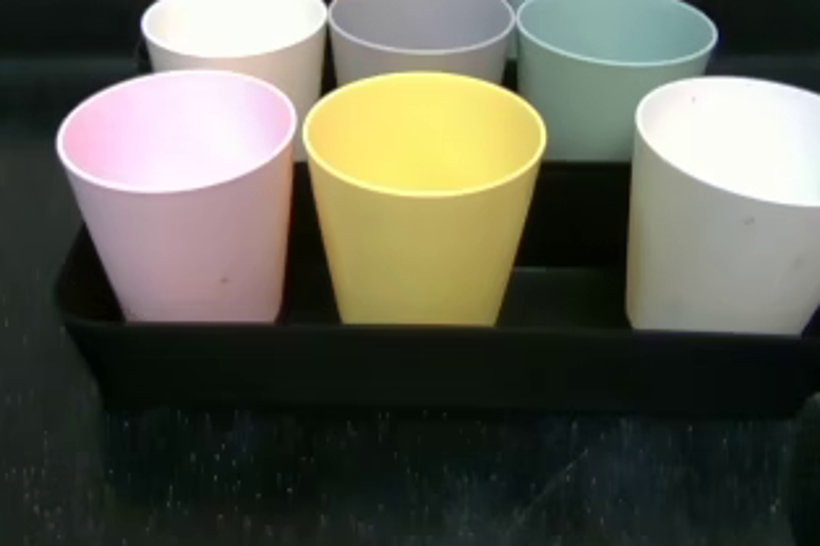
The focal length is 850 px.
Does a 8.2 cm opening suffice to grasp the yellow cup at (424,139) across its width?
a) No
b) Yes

b

